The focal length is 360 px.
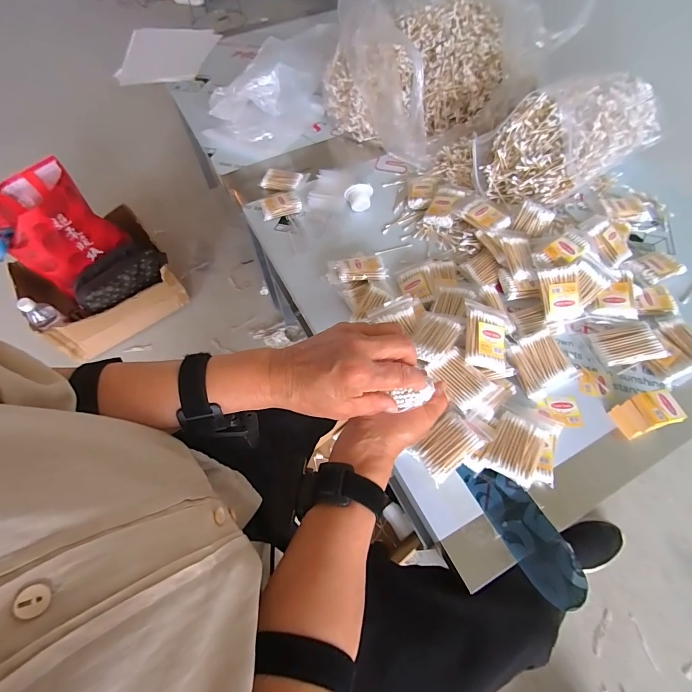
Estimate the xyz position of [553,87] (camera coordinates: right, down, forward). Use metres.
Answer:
(0.342, -0.426, 0.596)

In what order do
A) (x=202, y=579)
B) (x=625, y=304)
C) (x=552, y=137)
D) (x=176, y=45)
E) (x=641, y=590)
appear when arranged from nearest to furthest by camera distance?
(x=202, y=579) < (x=625, y=304) < (x=552, y=137) < (x=641, y=590) < (x=176, y=45)

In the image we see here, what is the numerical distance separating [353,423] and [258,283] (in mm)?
936

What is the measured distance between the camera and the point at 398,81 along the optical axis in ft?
2.43

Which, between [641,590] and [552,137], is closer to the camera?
[552,137]

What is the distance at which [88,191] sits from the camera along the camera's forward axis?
5.564 ft

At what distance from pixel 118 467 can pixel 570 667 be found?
0.92 metres

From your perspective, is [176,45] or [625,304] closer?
[625,304]

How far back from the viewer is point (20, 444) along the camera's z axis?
0.18m

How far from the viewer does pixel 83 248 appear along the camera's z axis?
975 millimetres

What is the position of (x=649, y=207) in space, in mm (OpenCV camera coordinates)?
(556, -253, 664)

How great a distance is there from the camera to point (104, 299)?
100.3 centimetres

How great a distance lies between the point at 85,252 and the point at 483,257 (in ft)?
3.34

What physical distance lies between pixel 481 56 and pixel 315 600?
977 mm

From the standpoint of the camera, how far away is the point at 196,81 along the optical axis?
0.99 meters

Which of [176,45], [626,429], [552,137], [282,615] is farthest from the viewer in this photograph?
[176,45]

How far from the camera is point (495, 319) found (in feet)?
1.59

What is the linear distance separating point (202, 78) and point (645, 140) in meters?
1.06

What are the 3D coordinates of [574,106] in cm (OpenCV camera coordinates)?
(36.9, -38.7, 58.4)

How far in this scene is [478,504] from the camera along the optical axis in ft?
1.43

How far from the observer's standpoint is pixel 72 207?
0.92 m

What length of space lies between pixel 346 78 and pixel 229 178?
321 mm

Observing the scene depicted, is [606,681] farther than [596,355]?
Yes
